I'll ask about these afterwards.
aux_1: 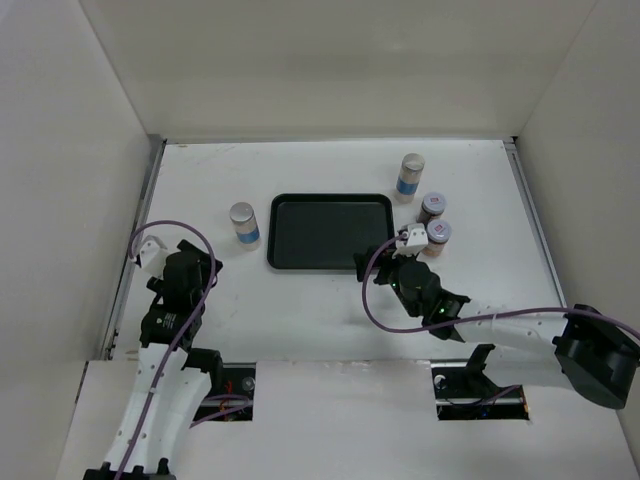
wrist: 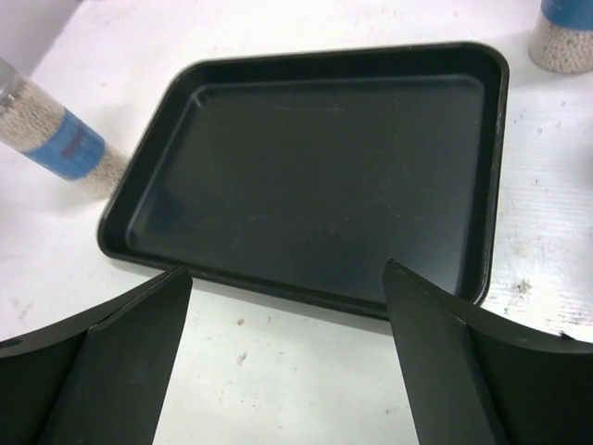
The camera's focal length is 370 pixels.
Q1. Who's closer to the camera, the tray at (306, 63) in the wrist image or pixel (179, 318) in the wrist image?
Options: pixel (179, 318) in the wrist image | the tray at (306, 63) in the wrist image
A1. pixel (179, 318) in the wrist image

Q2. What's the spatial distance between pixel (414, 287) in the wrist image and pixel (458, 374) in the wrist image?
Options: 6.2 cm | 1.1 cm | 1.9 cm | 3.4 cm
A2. 3.4 cm

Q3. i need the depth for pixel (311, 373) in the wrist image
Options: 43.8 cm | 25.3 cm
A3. 25.3 cm

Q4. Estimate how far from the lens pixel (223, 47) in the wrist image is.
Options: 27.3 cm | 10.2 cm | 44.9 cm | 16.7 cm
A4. 44.9 cm

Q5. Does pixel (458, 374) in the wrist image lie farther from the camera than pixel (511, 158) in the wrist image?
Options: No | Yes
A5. No

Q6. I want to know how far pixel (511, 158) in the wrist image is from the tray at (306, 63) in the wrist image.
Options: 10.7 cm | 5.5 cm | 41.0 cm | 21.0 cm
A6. 21.0 cm

